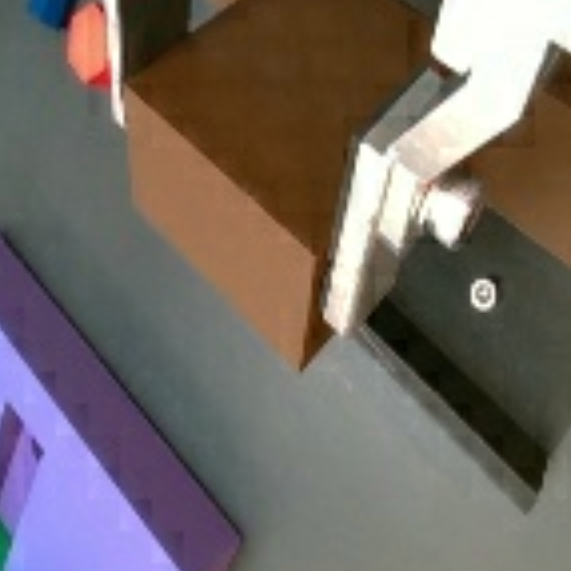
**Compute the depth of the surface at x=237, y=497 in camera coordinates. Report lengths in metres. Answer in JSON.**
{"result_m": 0.332}

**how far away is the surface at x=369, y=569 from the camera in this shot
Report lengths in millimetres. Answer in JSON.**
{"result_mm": 303}

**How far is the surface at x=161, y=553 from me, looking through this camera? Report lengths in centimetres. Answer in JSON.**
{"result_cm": 29.0}

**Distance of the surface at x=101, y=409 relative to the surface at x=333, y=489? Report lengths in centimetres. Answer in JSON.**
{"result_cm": 12.9}

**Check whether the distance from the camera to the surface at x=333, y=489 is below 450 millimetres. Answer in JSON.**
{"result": true}

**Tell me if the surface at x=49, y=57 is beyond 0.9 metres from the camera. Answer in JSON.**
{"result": false}

